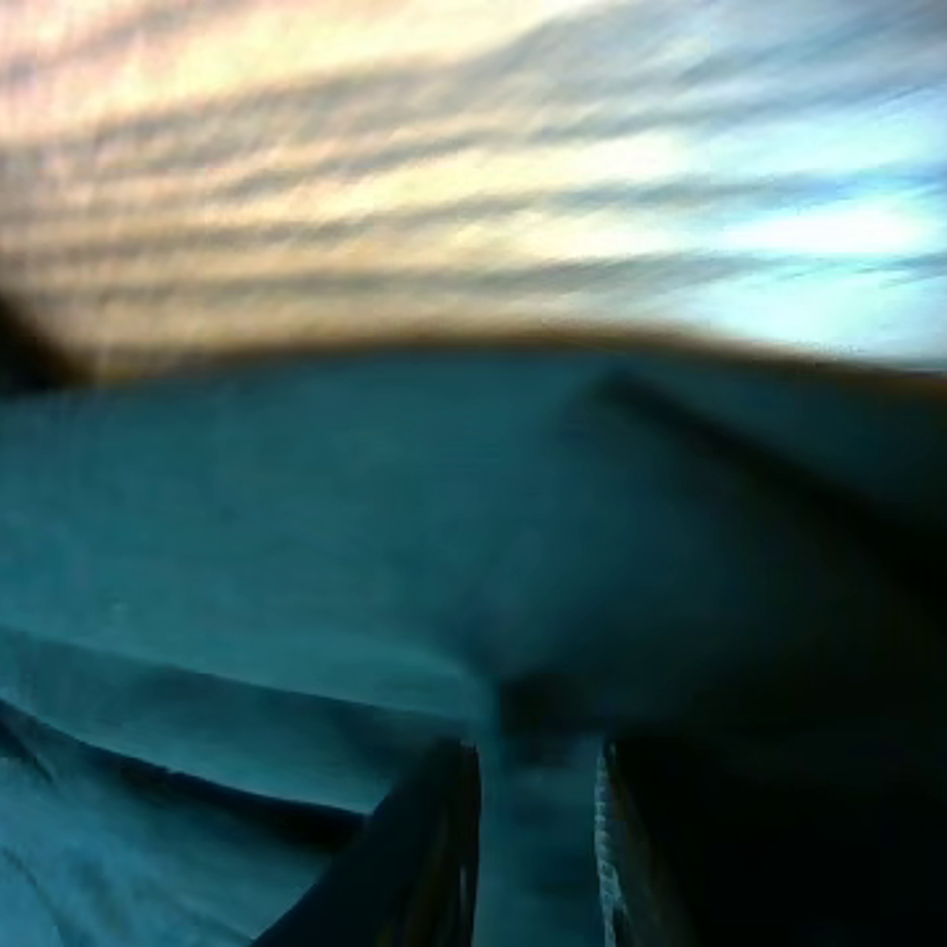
- gap fingertips the dark fabric at (227, 527) (cm): 5
